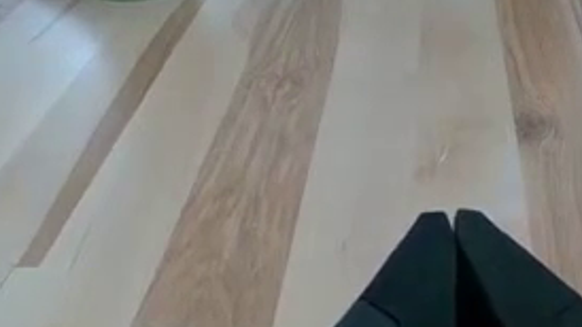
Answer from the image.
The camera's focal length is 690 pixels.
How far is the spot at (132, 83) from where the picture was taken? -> 37 cm
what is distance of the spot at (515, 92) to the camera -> 32 cm
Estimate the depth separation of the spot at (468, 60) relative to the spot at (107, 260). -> 9 cm
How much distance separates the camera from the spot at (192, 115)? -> 34 cm
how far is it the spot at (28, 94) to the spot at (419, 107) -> 20 cm
